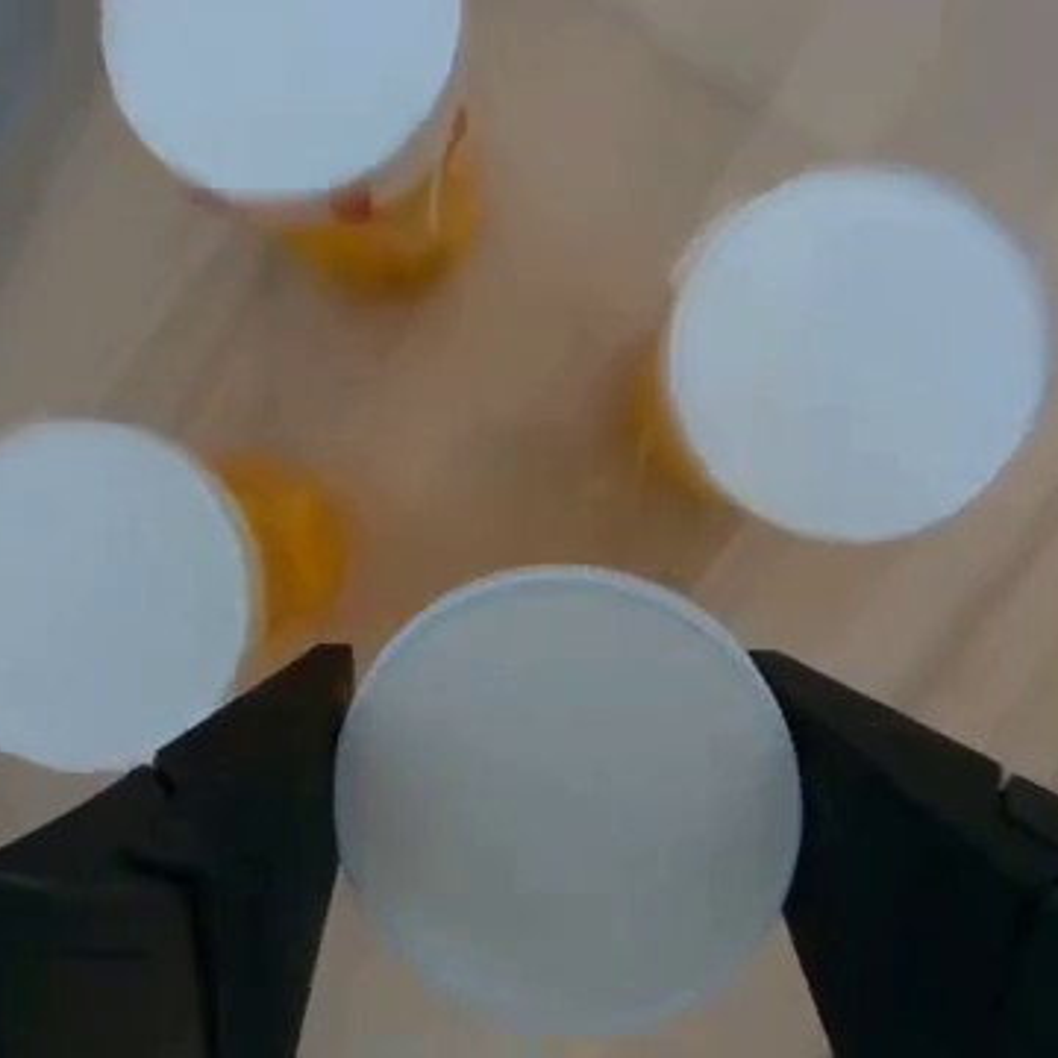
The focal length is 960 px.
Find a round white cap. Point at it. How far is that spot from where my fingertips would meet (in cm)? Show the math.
Where the fingertips would meet: pixel (566, 704), depth ≈ 11.0 cm
Round white cap: pixel (859, 339), depth ≈ 10.6 cm
Ahead = object depth - fingertip depth = 10.6 - 11.0 = -0.4 cm
Right of the fingertips ≈ 3.2 cm
Down from the fingertips ≈ -4.1 cm
Straight-line distance = √(ahead² + right² + down²) = √((-0.4)² + 3.2² + (-4.1)²) = 5.2 cm
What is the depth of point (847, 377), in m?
0.11
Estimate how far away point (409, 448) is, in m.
0.19
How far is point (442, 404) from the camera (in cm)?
18.5
